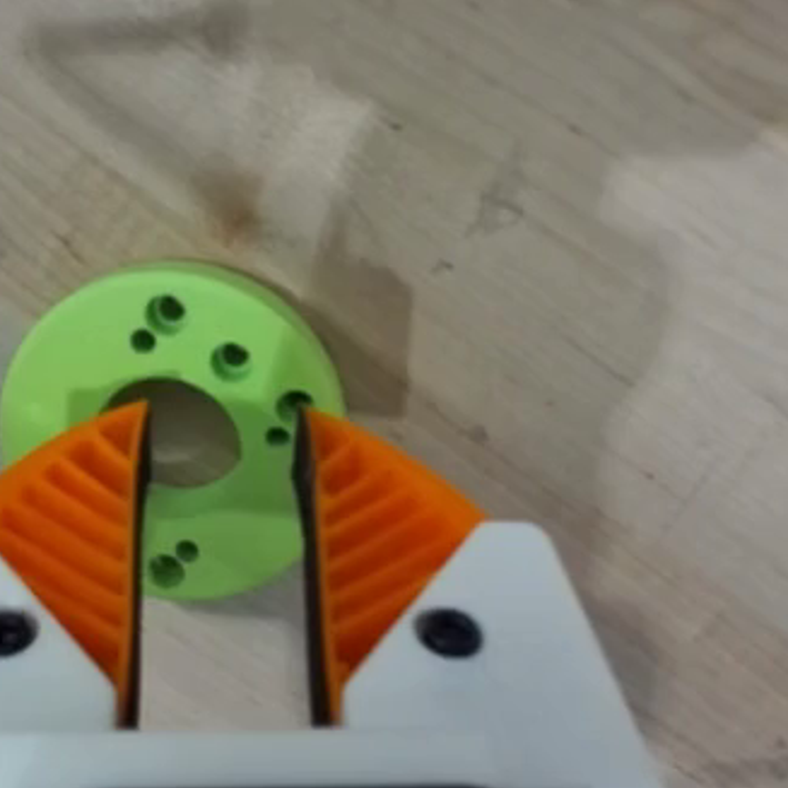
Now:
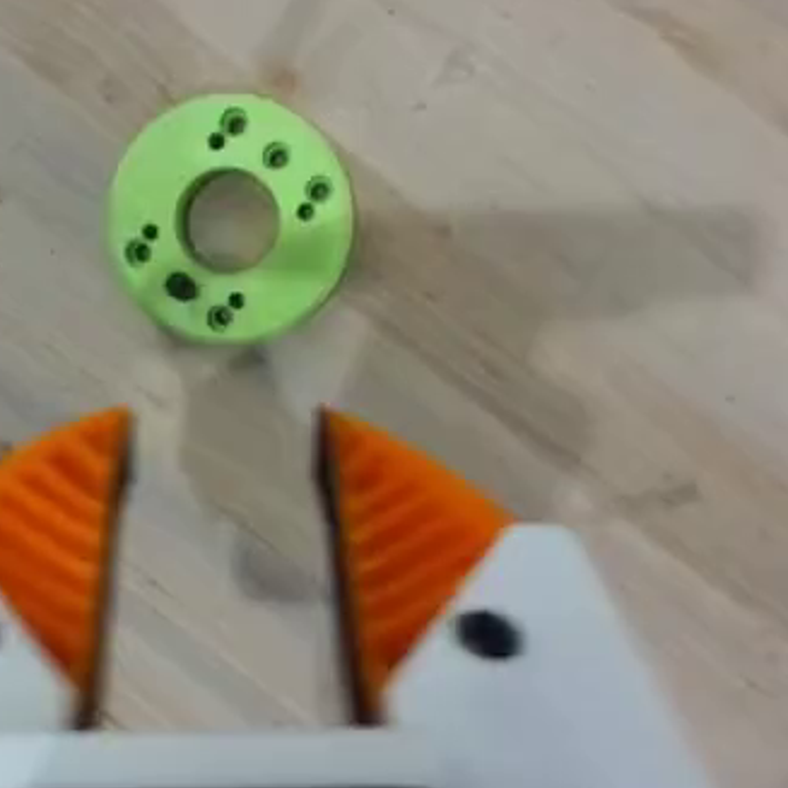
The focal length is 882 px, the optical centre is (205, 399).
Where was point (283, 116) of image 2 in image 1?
[237, 300]
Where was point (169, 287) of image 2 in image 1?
hidden
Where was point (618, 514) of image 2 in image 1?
[709, 782]
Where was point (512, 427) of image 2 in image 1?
hidden
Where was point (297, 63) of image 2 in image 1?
[260, 203]
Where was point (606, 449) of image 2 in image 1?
[697, 708]
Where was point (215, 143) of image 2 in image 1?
[143, 342]
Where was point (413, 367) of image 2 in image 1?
hidden
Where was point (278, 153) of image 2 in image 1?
[233, 354]
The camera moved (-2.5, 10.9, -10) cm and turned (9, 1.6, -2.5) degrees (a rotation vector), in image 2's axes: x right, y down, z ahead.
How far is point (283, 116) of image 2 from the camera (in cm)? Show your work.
In image 1: (237, 300)
Lens distortion: small
Corrected for the turn = (237, 300) rotated by (-9, -1.6, 2.5) degrees = (213, 440)
Shift in y = 440 - 116 = 324 px
Pixels from centre = 440 - 399 = 41 px
Depth = (focal length * move down - pixels from centre * move ahead) / shift = (882 * 10.9 - 41 * (-10)) / 324 = (9613.8 - (-410)) / 324 = 10023.8 / 324 = 30.9 cm
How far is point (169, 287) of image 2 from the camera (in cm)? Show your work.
In image 1: hidden, so can't triangulate
Depth ~ 32.6 cm
